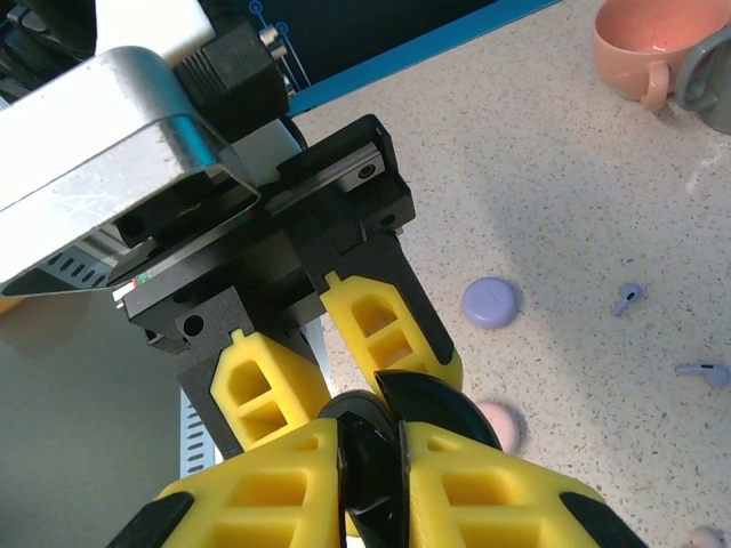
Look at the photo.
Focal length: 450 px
Compare the spot at pixel (392, 196) with the spot at pixel (512, 321): which one is closer to the camera? The spot at pixel (392, 196).
From this vantage point, how far off is the lilac case at (490, 301)? 40.2 cm.
Find the distance between the spot at pixel (439, 266) and the camera. 45.9 cm.
Work out whether the spot at pixel (501, 422) or the spot at pixel (197, 143) is the more distant one. The spot at pixel (501, 422).
Any idea how far the lilac case at (490, 301) is from the spot at pixel (113, 379)? 44.2 cm.
